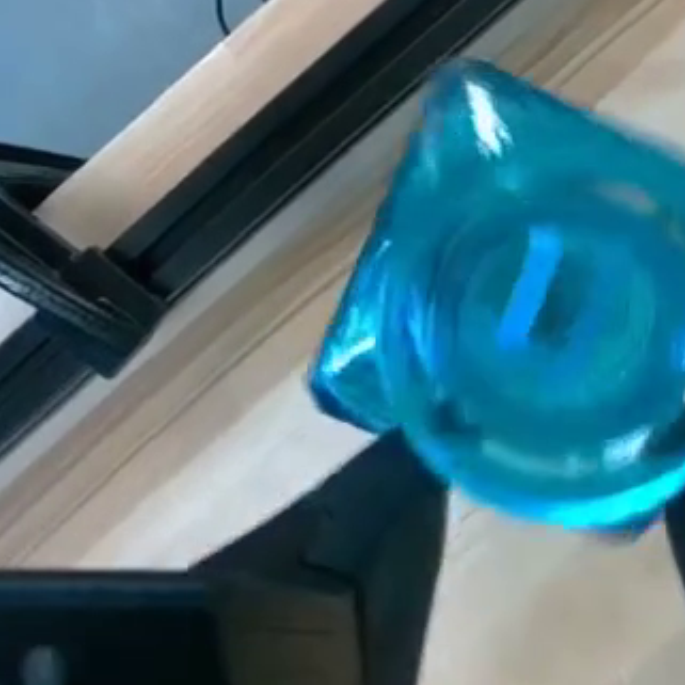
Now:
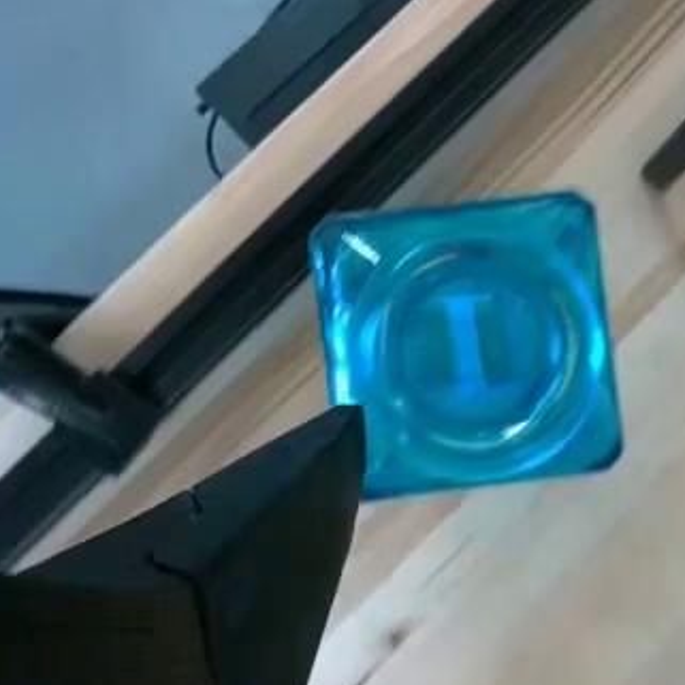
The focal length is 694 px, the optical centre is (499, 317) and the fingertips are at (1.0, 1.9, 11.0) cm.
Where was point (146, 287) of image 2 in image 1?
[146, 151]
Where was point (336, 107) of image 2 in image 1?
out of view
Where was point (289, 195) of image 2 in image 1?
[323, 49]
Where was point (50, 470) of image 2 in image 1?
[31, 364]
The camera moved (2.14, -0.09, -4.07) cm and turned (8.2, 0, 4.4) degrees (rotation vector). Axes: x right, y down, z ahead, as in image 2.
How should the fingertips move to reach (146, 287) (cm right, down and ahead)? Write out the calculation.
In image 1: (146, 151)
Lens distortion: small
Corrected for the turn = (146, 151) rotated by (-8.2, 0, -4.4) degrees = (146, 280)
Disparity in y = 280 − 287 = -7 px, too small to triangulate
Depth by eye ≈ 23.5 cm
Right of the camera = (x − centre x) × depth ÷ focal length = (146 − 499) × 23.5 ÷ 694 = -12.0 cm
Down from the camera = (y − centre y) × depth ÷ focal length = (287 − 317) × 23.5 ÷ 694 = -1.0 cm
From the fingertips = (right, down, depth) − fingertips = (-12.0, -1.0, 23.5) − (1.0, 1.9, 11.0) = (-13.0, -2.9, 12.5) cm
Between the fingers? no
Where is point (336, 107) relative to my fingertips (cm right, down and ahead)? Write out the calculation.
In image 1: out of view, so can't triangulate
Depth by eye ≈ 24.1 cm
Right of the camera = (x − centre x) × depth ÷ focal length = (336 − 499) × 24.1 ÷ 694 = -5.7 cm
Down from the camera = (y − centre y) × depth ÷ focal length = (107 − 317) × 24.1 ÷ 694 = -7.3 cm
From the fingertips = (right, down, depth) − fingertips = (-5.7, -7.3, 24.1) − (1.0, 1.9, 11.0) = (-6.7, -9.2, 13.1) cm
Between the fingers? no
